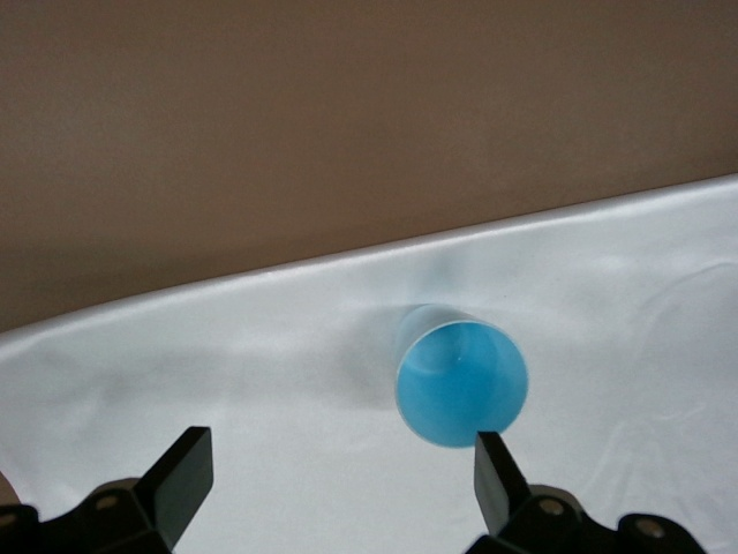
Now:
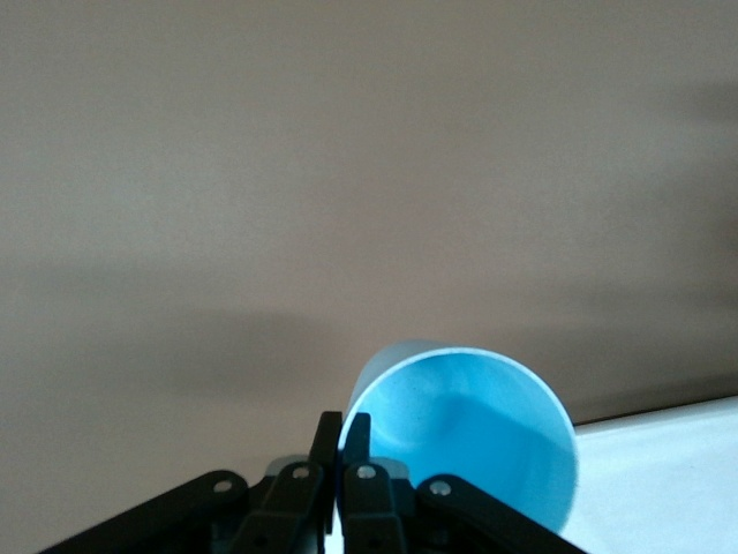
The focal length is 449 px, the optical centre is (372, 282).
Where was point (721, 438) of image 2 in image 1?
[535, 260]
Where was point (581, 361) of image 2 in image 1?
[377, 169]
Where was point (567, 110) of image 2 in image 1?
out of view
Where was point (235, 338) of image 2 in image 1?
out of view
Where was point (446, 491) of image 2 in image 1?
on the gripper
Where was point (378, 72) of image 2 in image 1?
out of view
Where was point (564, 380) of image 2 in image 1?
[356, 192]
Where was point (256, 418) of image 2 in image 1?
out of view
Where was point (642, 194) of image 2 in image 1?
out of view
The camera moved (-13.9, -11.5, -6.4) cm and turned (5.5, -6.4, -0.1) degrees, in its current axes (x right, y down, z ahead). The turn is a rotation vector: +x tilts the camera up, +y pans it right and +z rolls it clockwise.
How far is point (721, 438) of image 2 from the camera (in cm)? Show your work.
In image 1: (535, 260)
Lens distortion: small
Corrected for the turn = (535, 260) rotated by (-5.5, 6.4, 0.1) degrees = (594, 304)
Shift in y = 304 - 438 = -134 px
Pixels from centre = 304 - 282 = 22 px
Depth = (focal length × move down - pixels from centre × move ahead) / shift = (449 × (-11.5) - 22 × (-6.4)) / (-134) = (-5163.5 - (-140.8)) / (-134) = -5022.7 / (-134) = 37.5 cm
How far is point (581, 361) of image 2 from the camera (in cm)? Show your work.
In image 1: (377, 169)
Lens distortion: small
Corrected for the turn = (377, 169) rotated by (-5.5, 6.4, 0.1) degrees = (427, 213)
Shift in x = 427 - 581 = -154 px
Pixels from centre = 427 - 372 = 55 px
Depth = (focal length × move right - pixels from centre × move ahead) / shift = (449 × (-13.9) - 55 × (-6.4)) / (-154) = (-6241.1 - (-352)) / (-154) = -5889.1 / (-154) = 38.2 cm
